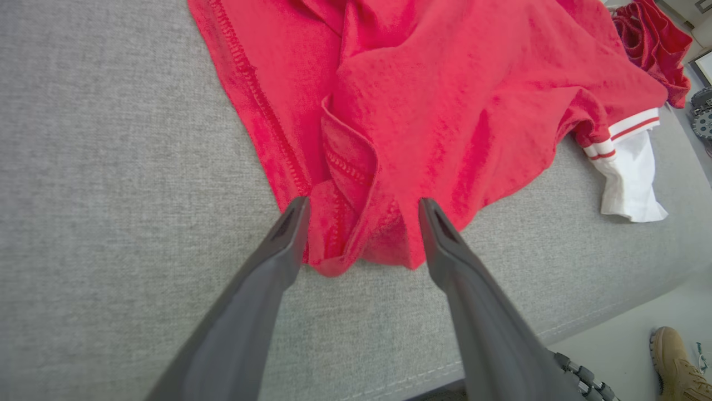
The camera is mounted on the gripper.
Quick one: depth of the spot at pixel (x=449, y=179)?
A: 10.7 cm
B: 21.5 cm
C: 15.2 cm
C
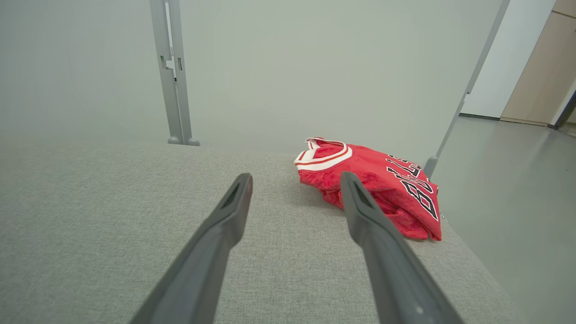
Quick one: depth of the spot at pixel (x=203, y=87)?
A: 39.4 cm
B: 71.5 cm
B
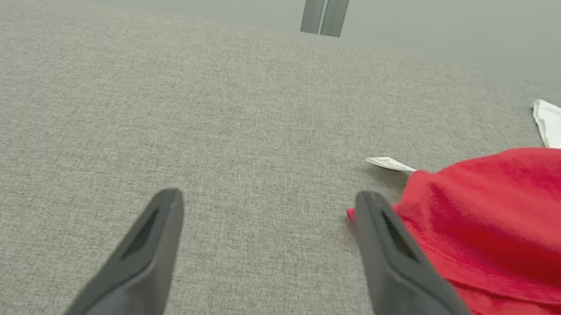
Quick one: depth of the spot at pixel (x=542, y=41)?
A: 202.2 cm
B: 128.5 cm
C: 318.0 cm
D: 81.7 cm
D
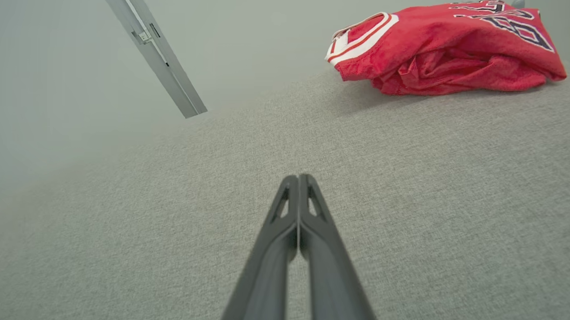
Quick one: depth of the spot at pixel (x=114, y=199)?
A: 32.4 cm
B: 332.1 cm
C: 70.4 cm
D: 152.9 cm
A
